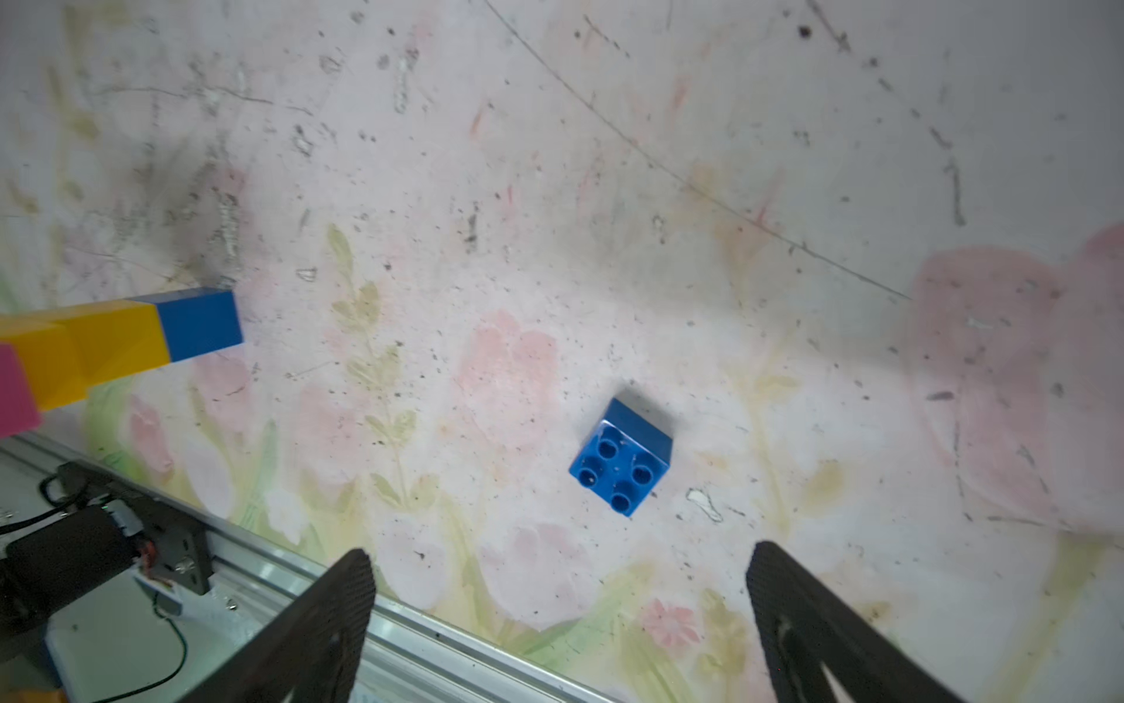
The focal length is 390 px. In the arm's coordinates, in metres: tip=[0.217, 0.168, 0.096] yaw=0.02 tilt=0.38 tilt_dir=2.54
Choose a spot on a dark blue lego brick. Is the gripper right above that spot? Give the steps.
Dark blue lego brick: pixel (622, 462)
Where the gripper would land: (612, 435)
Offset right in the picture ≈ 0.005 m
Offset up in the picture ≈ -0.011 m
Picture right, in the arm's axes = (cos(yaw), sin(yaw)) = (cos(0.02), sin(0.02)) = (1.000, 0.020)
Picture up, in the arm's axes = (-sin(yaw), cos(yaw)) = (-0.020, 1.000)
Move = offset right * picture right + offset up * picture up = 0.005 * (1.000, 0.020) + (-0.011) * (-0.020, 1.000) = (0.005, -0.011) m
Goal = tip + move = (0.217, 0.168) + (0.005, -0.011) = (0.222, 0.157) m
Length of the move = sqrt(0.005^2 + (-0.011)^2) = 0.012 m
Lined up (within 0.02 m)? 0.012 < 0.02, so yes
